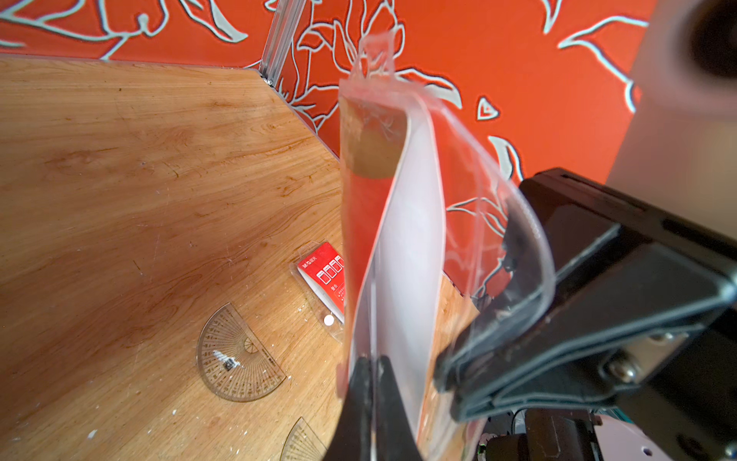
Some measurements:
Question: What is the depth gap between the gripper fingertips and the ruler at pixel (242, 373), along the approach direction only? Give it in centimeters. No need to be exact.
Answer: 10 cm

Question: How much do the fingers need to go left or right to get in line with the ruler at pixel (242, 373)? Give it in centimeters. No need to be exact.
Answer: left: 13 cm

